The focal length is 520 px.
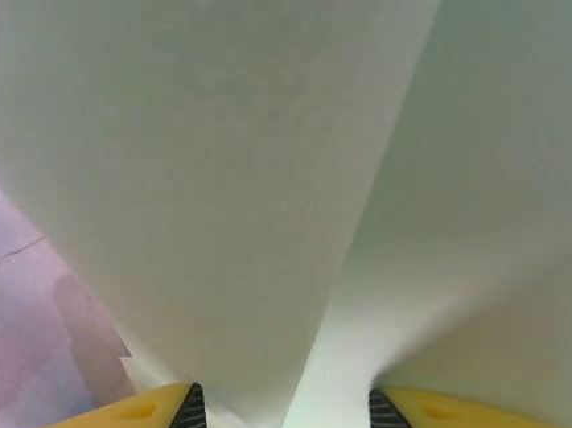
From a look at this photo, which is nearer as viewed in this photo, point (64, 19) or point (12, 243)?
point (64, 19)

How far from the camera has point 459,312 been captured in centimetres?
7.4

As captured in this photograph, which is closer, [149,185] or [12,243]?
[149,185]

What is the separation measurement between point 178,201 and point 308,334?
0.031 m

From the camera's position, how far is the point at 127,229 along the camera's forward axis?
91 millimetres

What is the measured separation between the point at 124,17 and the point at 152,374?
0.259ft

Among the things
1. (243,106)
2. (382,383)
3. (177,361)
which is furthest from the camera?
(177,361)

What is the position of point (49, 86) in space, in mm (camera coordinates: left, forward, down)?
(36, 79, -20)

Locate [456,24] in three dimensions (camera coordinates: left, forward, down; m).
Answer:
(-0.017, 0.053, -0.019)

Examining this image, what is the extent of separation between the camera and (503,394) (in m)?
0.079

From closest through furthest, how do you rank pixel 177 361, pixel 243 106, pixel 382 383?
pixel 243 106, pixel 382 383, pixel 177 361

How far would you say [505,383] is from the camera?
0.078 metres

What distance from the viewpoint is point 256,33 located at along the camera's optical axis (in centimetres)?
6.2

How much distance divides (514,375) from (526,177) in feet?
0.110

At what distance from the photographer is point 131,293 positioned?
0.333 ft

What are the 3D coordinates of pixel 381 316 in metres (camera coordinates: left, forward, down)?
(-0.015, 0.080, 0.016)

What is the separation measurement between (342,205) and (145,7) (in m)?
0.036

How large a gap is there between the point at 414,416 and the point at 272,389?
0.113ft

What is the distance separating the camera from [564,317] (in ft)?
0.222

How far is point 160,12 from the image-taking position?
6.5cm

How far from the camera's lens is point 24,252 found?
0.109 metres

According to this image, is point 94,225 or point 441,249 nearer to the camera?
point 441,249

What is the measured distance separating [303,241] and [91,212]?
0.133 ft
